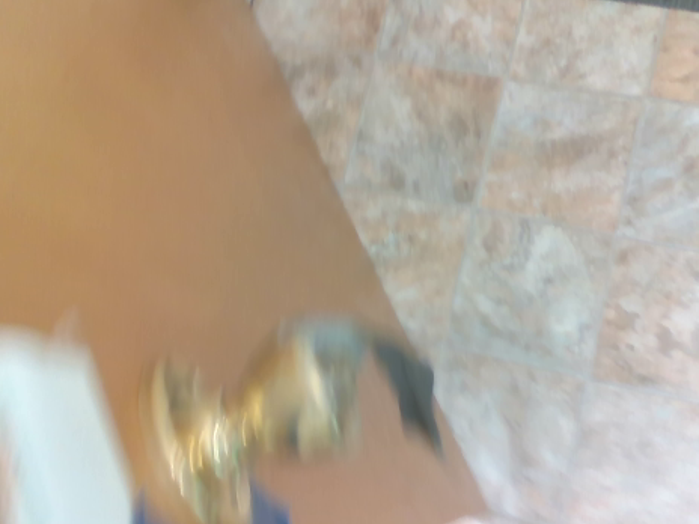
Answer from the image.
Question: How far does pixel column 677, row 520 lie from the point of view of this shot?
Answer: 45.9 in.

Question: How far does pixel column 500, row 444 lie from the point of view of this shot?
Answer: 48.5 in.

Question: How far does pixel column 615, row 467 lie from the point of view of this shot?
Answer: 47.1 in.

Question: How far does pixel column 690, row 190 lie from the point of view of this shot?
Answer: 49.5 in.

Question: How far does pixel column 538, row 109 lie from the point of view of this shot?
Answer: 52.2 in.

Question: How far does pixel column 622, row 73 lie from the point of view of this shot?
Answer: 51.8 in.

